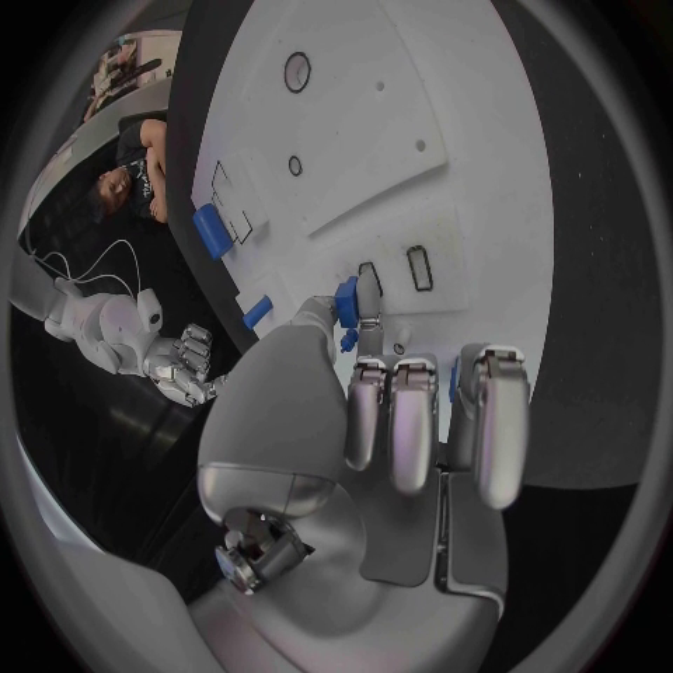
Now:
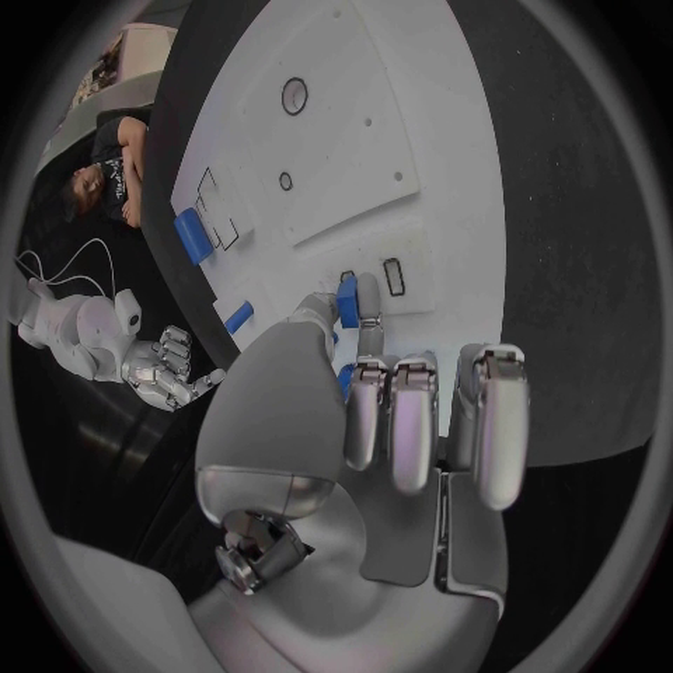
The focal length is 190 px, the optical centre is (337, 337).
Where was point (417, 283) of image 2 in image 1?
[447, 276]
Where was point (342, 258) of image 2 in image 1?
[360, 248]
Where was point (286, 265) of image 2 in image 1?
[303, 257]
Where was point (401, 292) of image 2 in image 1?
[429, 286]
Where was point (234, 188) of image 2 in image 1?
[247, 179]
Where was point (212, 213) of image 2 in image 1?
[227, 207]
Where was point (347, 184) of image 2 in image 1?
[360, 160]
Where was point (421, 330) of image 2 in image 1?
[451, 331]
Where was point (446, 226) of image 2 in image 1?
[482, 206]
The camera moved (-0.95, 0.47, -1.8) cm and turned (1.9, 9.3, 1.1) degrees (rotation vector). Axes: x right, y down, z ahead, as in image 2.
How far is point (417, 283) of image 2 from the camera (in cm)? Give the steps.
Same point in image 1: (447, 276)
Lens distortion: too large to triangulate
Depth ≈ 12.7 cm
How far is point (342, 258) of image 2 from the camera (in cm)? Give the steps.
Same point in image 1: (360, 248)
Lens distortion: too large to triangulate
Depth ≈ 14.7 cm
